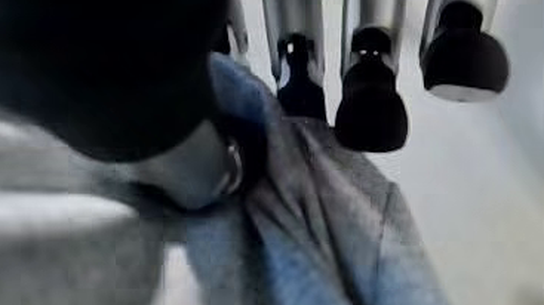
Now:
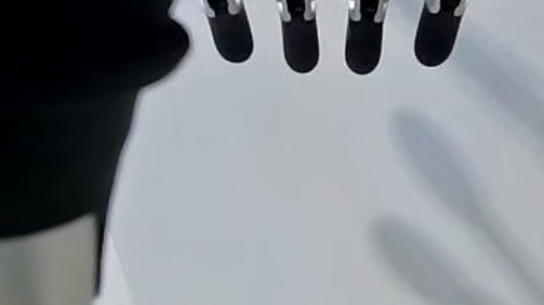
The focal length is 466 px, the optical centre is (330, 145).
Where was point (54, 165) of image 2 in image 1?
on the gripper
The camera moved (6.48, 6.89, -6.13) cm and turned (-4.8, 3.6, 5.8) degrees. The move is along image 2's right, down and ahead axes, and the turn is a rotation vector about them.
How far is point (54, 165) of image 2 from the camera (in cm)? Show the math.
Match in image 1: it moves with the camera, so can't triangulate
Estimated depth: about 6.6 cm
